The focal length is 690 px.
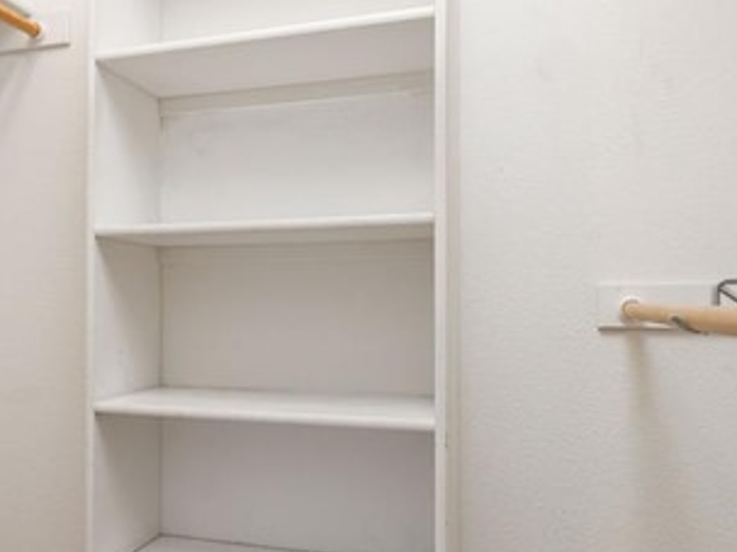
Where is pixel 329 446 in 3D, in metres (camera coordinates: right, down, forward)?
(-0.10, 0.39, 1.59)

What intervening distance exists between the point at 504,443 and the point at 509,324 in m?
0.25

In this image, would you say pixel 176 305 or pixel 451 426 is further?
pixel 176 305

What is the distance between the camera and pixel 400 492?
1568 millimetres

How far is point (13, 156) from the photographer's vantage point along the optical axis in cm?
170

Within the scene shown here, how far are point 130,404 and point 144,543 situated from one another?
17.0 inches

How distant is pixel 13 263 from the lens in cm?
169

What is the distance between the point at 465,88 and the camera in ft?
5.14

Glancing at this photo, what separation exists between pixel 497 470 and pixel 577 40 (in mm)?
914

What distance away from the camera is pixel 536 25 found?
1.55 meters

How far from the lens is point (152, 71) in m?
1.47

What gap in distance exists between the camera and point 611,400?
1.51m

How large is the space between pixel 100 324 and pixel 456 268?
0.76 meters

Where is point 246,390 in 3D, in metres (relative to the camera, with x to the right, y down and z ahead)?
(-0.30, 0.28, 1.62)

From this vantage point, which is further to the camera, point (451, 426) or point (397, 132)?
point (397, 132)

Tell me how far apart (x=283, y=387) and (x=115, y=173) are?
0.64 metres

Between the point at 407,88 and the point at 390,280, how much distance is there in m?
0.43

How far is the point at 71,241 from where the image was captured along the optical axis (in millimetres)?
1668

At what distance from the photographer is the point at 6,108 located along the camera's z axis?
171cm

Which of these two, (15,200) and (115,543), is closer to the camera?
(115,543)

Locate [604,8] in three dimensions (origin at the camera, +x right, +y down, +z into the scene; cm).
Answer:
(46, -54, 153)
